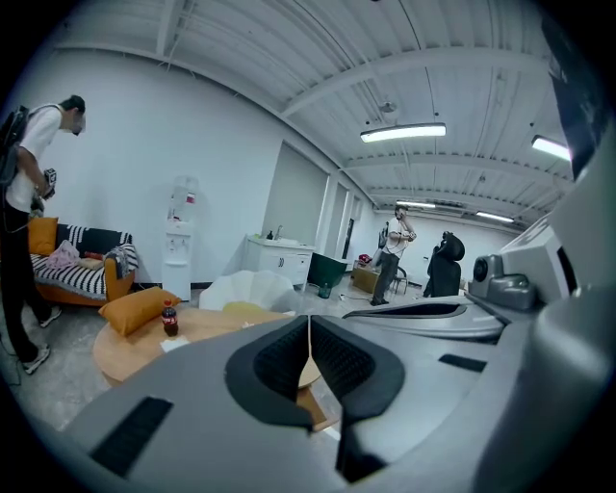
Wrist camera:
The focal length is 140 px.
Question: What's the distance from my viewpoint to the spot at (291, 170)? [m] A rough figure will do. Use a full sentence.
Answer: The spot at (291, 170) lies at roughly 2.40 meters from the camera.

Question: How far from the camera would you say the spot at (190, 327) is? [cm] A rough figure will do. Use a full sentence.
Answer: The spot at (190, 327) sits 49 centimeters from the camera.

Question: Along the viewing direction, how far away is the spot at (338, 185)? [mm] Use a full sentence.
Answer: The spot at (338, 185) lies at roughly 3584 millimeters from the camera.

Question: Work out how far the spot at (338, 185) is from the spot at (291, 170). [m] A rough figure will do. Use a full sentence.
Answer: A straight line from the spot at (338, 185) to the spot at (291, 170) would be 1.63 meters long.

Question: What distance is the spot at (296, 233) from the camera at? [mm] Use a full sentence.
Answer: From the viewpoint of this photo, the spot at (296, 233) is 2807 millimeters away.

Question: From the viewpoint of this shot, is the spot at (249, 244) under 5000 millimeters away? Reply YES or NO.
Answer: YES

